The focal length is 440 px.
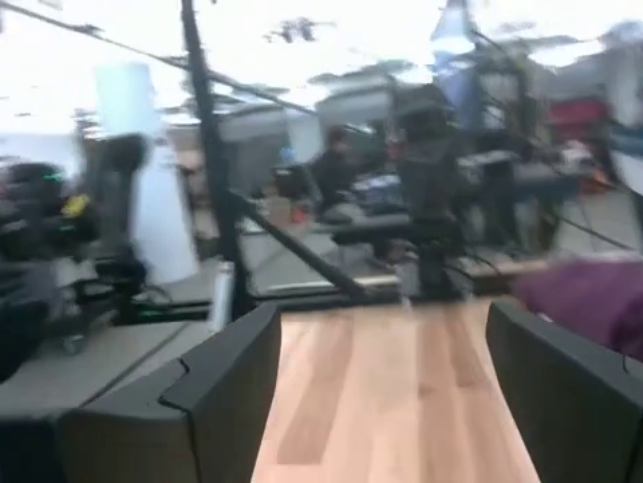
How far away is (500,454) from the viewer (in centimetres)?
36.3

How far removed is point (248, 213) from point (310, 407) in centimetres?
42.8

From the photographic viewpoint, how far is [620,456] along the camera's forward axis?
0.059 metres

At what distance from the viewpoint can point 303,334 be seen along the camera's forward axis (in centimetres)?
70.0

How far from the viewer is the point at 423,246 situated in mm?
757

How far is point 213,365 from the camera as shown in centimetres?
7.2

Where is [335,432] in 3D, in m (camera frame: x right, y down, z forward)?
(0.014, 0.190, 0.430)

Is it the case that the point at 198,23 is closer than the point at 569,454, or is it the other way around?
the point at 569,454

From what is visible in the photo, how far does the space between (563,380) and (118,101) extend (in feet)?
13.857

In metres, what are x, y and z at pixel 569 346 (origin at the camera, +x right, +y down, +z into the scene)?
(0.045, 0.019, 0.076)

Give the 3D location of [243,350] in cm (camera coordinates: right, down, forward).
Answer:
(-1.4, 1.9, 7.8)

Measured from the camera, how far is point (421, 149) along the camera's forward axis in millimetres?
493

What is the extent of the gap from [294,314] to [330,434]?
0.385 metres

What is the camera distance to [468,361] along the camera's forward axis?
526mm

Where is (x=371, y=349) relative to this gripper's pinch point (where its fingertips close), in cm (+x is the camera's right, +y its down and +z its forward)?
(5.5, 13.1, 49.5)

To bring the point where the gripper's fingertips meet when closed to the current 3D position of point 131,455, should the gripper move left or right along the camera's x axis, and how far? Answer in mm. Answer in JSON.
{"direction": "left", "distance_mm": 36}

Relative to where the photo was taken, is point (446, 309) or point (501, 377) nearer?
point (501, 377)

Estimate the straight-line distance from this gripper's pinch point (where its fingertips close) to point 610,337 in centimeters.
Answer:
45.5

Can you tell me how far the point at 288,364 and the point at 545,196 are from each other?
990 mm

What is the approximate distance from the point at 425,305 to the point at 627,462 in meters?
0.702

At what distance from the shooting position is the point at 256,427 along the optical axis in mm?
87

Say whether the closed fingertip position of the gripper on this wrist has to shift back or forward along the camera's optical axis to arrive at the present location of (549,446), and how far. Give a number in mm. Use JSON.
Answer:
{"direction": "back", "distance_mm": 31}

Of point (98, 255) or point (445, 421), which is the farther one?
point (98, 255)

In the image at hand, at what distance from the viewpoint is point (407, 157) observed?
1.647 ft

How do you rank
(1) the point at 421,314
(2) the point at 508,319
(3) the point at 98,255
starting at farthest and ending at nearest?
(3) the point at 98,255
(1) the point at 421,314
(2) the point at 508,319

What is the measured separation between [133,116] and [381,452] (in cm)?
398.2

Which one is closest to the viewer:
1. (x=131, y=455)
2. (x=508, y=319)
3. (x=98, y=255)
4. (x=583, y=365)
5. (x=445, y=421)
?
(x=131, y=455)
